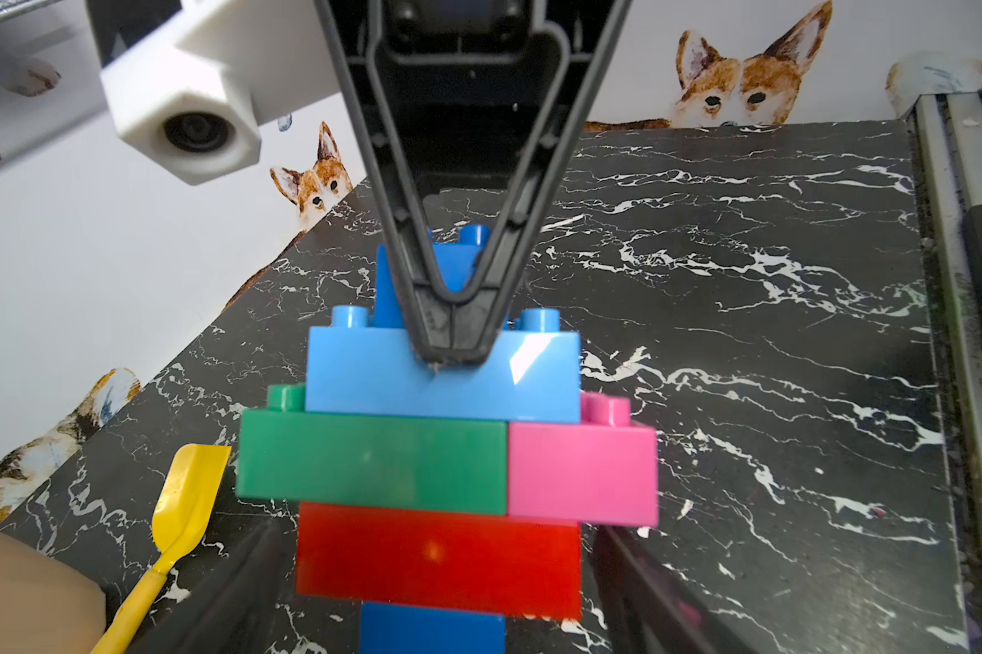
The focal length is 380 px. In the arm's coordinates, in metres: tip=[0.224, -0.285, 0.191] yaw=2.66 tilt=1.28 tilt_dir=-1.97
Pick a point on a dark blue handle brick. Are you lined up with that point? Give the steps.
Dark blue handle brick: at (433, 636)
Going straight down, the gripper lands at: (442, 542)
Gap right in the image ≈ -0.003 m
Gap up in the image ≈ -0.018 m
Image right, in the arm's axes = (cos(yaw), sin(yaw)) = (cos(2.66), sin(2.66)) = (-0.886, 0.463)
Image up, in the arm's axes = (-sin(yaw), cos(yaw)) = (-0.463, -0.886)
Move = gap right * image right + gap up * image up = -0.003 * (-0.886, 0.463) + (-0.018) * (-0.463, -0.886) = (0.011, 0.015) m
Target = tip + move = (0.224, -0.285) + (0.011, 0.015) = (0.235, -0.270) m
Length of the move = sqrt(0.011^2 + 0.015^2) = 0.019 m
Lined up (within 0.02 m)? 0.019 < 0.02, so yes
